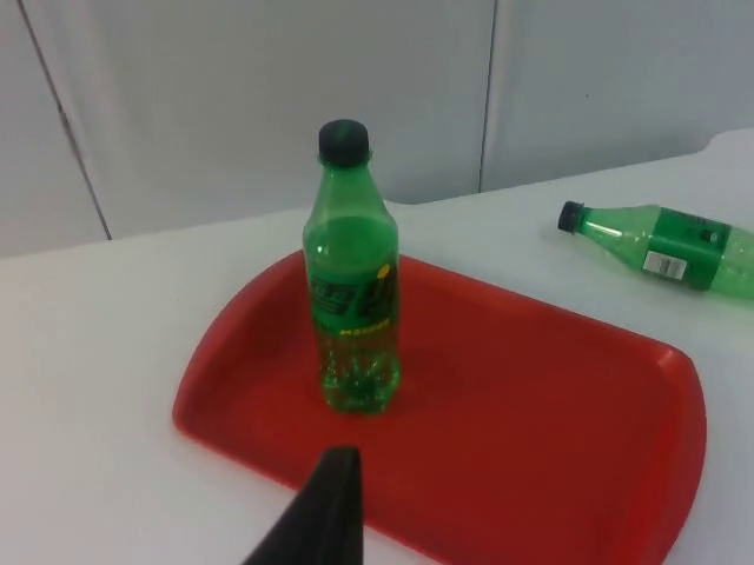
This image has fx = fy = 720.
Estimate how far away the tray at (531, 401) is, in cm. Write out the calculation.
Real span ~ 38.0 cm
Edge pixels: (204, 336), (693, 500)
Span in pixels = sqrt((693 - 204)**2 + (500 - 336)**2) = 516 px
Depth = focal length * real span / span in pixels = 720 * 38.0 / 516 = 53.0 cm
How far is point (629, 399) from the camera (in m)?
0.57
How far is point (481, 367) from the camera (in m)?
0.59
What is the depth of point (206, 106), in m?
0.65
